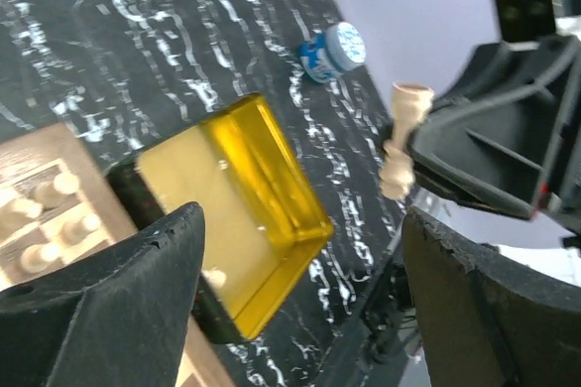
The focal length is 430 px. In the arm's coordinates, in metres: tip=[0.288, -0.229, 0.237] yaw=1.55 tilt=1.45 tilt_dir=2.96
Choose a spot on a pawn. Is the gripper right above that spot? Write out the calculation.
Pawn: at (40, 255)
Going straight down, the gripper lands at: (36, 292)
Gap right in the picture ≈ -0.015 m
Gap up in the picture ≈ 0.015 m
Picture right, in the arm's axes = (cos(yaw), sin(yaw)) = (cos(1.55), sin(1.55)) = (0.021, 1.000)
Picture up, in the arm's axes = (-sin(yaw), cos(yaw)) = (-1.000, 0.021)
Move = gap right × picture right + gap up × picture up = -0.015 × (0.021, 1.000) + 0.015 × (-1.000, 0.021) = (-0.015, -0.015) m
Goal = tip + move = (0.288, -0.229) + (-0.015, -0.015) = (0.273, -0.244) m
Length of the move = √((-0.015)² + (-0.015)²) = 0.021 m
Lined up (within 0.02 m)? 0.021 ≥ 0.02, so no
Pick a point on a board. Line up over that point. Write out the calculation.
Board: at (8, 213)
Going straight down, the gripper lands at: (36, 292)
Gap right in the picture ≈ -0.044 m
Gap up in the picture ≈ 0.027 m
Picture right, in the arm's axes = (cos(yaw), sin(yaw)) = (cos(1.55), sin(1.55)) = (0.021, 1.000)
Picture up, in the arm's axes = (-sin(yaw), cos(yaw)) = (-1.000, 0.021)
Move = gap right × picture right + gap up × picture up = -0.044 × (0.021, 1.000) + 0.027 × (-1.000, 0.021) = (-0.028, -0.043) m
Goal = tip + move = (0.288, -0.229) + (-0.028, -0.043) = (0.260, -0.272) m
Length of the move = √((-0.028)² + (-0.043)²) = 0.051 m
Lined up before the move (within 0.02 m)? 0.051 ≥ 0.02, so no
